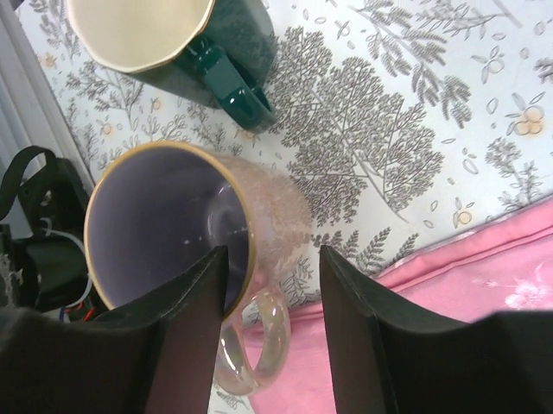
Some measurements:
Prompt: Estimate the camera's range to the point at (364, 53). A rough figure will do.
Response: 23 cm.

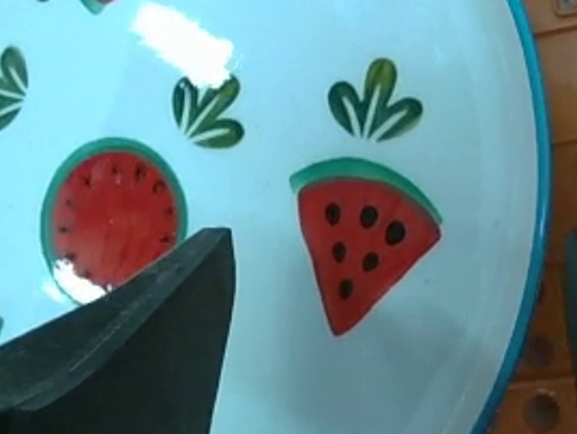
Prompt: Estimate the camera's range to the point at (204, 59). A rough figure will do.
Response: 20 cm.

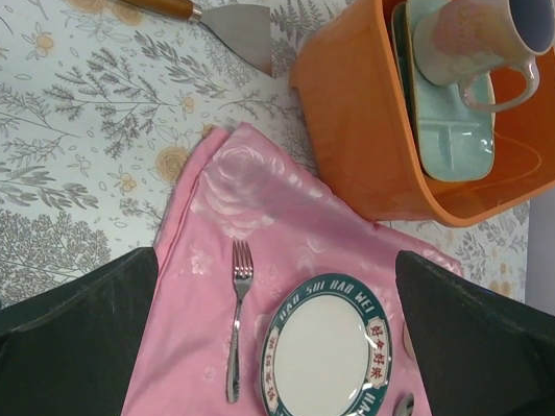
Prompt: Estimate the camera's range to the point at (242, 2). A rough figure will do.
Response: 49 cm.

